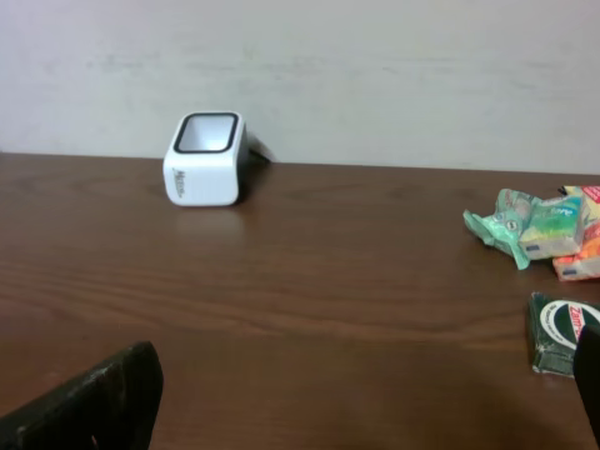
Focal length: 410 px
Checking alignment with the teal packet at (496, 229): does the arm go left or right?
right
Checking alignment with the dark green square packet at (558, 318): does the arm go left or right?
right
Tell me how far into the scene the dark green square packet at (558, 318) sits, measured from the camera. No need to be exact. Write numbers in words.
three hundred fourteen millimetres
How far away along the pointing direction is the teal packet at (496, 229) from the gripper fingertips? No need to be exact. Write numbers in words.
three hundred eight millimetres
